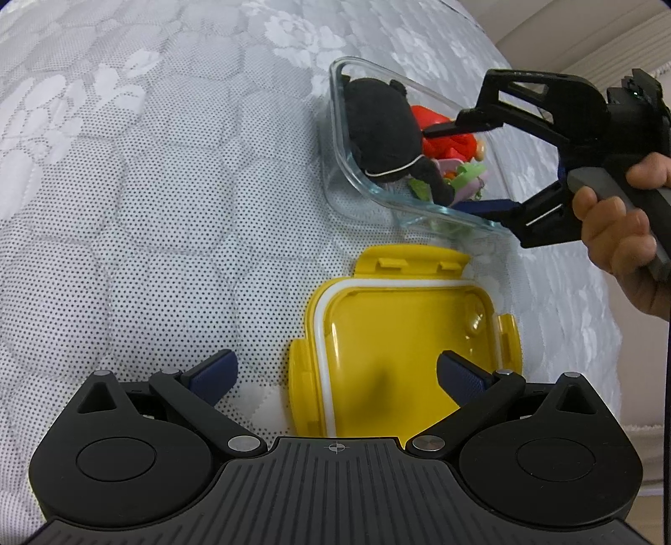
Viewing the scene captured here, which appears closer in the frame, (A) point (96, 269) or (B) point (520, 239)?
(A) point (96, 269)

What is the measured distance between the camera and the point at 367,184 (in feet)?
0.53

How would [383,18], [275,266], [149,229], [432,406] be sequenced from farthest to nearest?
[383,18], [432,406], [275,266], [149,229]

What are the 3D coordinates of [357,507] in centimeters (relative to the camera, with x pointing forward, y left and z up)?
(4.3, -0.3, -3.9)

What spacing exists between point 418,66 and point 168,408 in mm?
466

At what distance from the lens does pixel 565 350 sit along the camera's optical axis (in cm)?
33.7

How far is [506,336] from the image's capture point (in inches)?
9.76

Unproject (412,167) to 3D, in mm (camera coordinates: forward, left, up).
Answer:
(192, -50, 73)

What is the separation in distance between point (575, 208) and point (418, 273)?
0.399ft

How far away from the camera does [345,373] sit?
0.17 meters

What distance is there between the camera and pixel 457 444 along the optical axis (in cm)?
6.0

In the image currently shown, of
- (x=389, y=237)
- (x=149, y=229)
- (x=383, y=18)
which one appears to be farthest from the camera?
(x=383, y=18)

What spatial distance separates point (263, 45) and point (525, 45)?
1.64m

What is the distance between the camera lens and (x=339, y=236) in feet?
0.66

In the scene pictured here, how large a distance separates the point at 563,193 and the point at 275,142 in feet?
0.66

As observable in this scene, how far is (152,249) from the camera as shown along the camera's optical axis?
0.14 meters

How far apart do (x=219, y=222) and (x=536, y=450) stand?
0.548ft

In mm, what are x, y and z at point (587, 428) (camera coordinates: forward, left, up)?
(52, -61, -36)

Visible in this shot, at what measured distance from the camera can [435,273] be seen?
0.22 m

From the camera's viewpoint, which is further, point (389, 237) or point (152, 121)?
point (389, 237)

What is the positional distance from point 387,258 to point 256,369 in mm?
104

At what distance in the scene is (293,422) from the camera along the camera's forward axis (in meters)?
0.15
